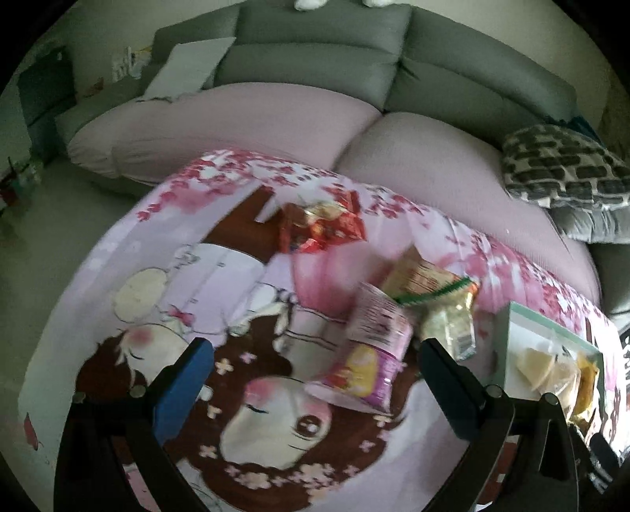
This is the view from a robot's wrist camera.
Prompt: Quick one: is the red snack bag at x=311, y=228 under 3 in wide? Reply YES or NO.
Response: YES

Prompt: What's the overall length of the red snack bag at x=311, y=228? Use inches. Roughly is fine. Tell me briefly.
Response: Around 3 in, longest side.

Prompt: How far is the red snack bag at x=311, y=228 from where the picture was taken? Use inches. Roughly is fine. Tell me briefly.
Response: Maybe 9 in.

